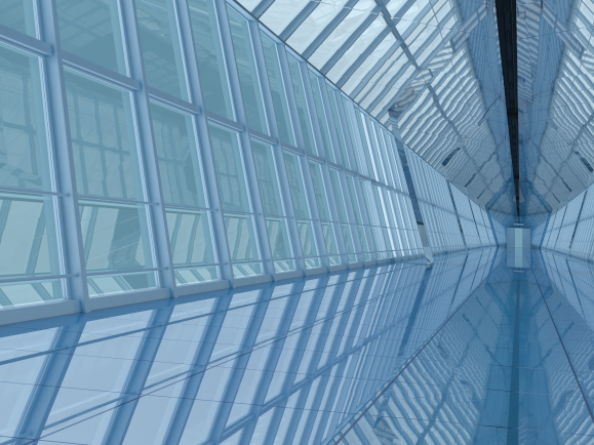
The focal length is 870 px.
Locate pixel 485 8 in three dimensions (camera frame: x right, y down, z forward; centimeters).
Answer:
(240, -263, 1079)

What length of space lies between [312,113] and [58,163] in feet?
40.0

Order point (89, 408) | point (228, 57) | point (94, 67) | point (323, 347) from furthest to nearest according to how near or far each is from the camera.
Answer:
point (228, 57) > point (94, 67) > point (323, 347) > point (89, 408)

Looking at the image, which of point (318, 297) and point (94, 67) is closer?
point (94, 67)

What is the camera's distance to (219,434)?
374 cm

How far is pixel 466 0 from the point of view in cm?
1062

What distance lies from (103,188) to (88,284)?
3.34 meters

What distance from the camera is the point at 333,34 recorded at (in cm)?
1556

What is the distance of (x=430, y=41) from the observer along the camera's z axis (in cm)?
1391

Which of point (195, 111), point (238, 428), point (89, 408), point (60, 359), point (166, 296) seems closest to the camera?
point (238, 428)

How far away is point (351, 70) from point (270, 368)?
1486 cm

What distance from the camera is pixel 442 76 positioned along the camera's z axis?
1715 cm

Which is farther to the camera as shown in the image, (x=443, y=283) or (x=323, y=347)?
(x=443, y=283)

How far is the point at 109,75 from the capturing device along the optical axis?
9.36m

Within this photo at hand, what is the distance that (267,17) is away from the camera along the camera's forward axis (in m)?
15.7

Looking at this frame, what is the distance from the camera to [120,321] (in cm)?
747

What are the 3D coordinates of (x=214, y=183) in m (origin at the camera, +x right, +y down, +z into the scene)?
(-1.08, -0.53, 11.97)

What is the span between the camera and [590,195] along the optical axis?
42.9 meters

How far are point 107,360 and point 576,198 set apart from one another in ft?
195

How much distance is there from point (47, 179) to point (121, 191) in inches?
208

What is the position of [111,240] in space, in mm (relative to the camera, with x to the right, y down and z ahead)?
(-6513, 459, 32985)

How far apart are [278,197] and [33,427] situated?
25.3 m
